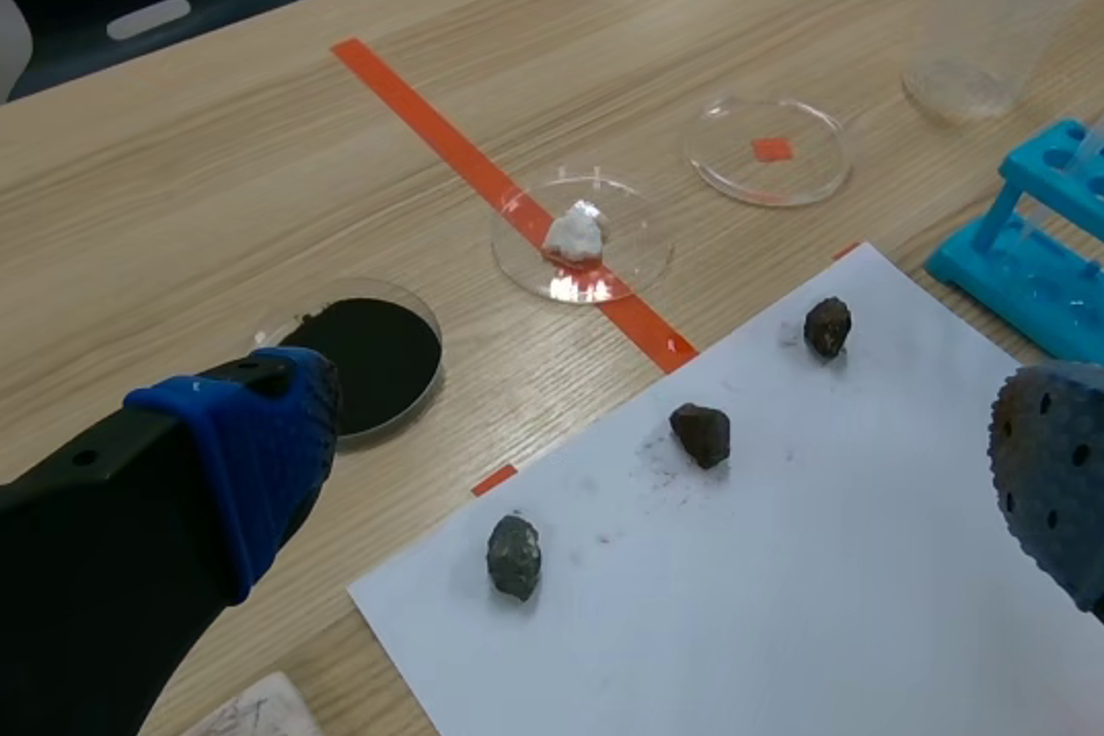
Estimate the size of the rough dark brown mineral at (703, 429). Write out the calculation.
Real span ≈ 2.8 cm
Opposite edges: (686, 403), (723, 459)
Span in the image = √((723 − 686)² + (459 − 403)²) = 67 px
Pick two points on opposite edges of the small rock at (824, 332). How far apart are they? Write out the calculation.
Real span ≈ 2.3 cm
Opposite edges: (811, 346), (848, 308)
Span in the image = √((848 − 811)² + (346 − 308)²) = 53 px
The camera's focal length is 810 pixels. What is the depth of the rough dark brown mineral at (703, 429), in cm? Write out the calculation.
Depth = focal length × real span / span in the image = 810 × 2.8 / 67 = 33.9 cm
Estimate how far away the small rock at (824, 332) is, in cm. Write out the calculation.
Depth = focal length × real span / span in the image = 810 × 2.3 / 53 = 35.2 cm
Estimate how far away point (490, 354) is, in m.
0.368
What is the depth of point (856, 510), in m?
0.325
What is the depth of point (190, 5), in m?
1.067
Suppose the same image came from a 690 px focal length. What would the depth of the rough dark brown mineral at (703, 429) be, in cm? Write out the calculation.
Depth = focal length × real span / span in the image = 690 × 2.8 / 67 = 28.8 cm
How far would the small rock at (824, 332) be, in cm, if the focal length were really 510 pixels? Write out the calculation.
Depth = focal length × real span / span in the image = 510 × 2.3 / 53 = 22.1 cm
